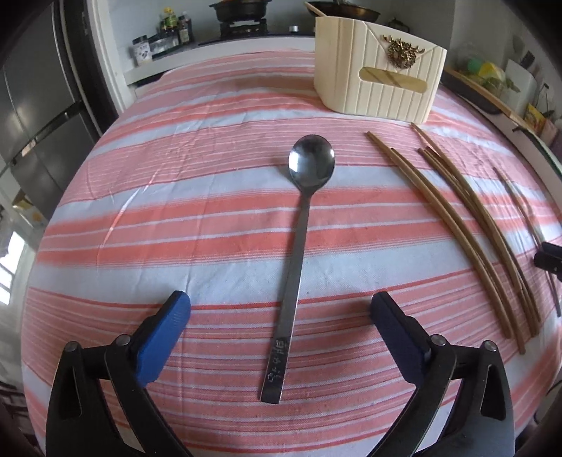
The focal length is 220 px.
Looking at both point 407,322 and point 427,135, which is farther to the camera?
point 427,135

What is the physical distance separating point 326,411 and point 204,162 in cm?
19.8

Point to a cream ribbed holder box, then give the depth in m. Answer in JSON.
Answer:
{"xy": [379, 70], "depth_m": 0.173}

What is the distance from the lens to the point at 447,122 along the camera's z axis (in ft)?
0.794

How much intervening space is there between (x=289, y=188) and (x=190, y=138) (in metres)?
0.130

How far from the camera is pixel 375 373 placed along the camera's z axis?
0.084 meters

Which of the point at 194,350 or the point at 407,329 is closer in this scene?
the point at 407,329

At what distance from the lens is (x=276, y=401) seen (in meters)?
0.079

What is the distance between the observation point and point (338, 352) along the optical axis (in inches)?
3.66

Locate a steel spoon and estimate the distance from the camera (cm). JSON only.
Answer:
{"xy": [299, 246], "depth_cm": 12.7}

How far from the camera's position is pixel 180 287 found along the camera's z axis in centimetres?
11.4

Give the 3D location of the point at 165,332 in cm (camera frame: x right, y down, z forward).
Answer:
(-5.0, 4.4, 7.9)

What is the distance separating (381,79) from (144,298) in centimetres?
30.2

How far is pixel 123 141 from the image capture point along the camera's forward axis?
0.216 m

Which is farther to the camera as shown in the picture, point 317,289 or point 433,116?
point 433,116

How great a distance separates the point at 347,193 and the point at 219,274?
0.104 m

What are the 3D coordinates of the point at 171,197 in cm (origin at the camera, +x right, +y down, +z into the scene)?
(-8.4, -2.8, 15.4)

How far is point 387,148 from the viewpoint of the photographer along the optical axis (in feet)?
0.581

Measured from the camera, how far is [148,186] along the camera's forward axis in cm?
16.3
